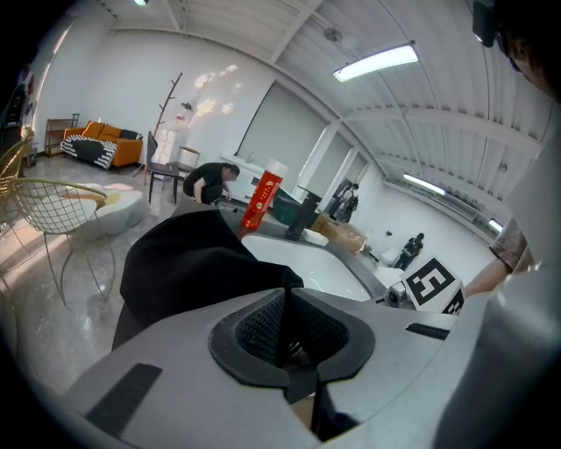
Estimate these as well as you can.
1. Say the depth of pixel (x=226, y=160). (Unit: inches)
approx. 78.3 inches
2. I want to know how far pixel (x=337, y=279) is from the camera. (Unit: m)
approx. 0.422 meters
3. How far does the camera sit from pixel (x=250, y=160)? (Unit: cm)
approx. 244.6 centimeters
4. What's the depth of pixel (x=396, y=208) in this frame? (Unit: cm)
approx. 397.2 centimeters
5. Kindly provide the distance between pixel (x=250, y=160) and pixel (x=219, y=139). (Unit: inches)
approx. 27.7 inches
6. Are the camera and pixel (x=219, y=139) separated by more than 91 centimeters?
yes
